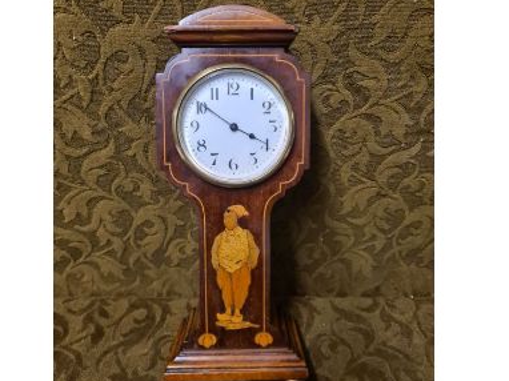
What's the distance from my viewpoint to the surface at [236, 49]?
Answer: 55.1 cm, roughly.
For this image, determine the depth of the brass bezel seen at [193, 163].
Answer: Its depth is about 55.4 cm.
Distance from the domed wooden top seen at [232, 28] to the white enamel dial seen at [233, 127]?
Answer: Roughly 6.5 cm in a straight line.
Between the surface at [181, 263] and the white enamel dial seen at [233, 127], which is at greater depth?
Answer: Probably the surface at [181, 263].
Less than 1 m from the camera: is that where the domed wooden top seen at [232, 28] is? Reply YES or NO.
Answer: YES
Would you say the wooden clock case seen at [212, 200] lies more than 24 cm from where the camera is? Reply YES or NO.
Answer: YES
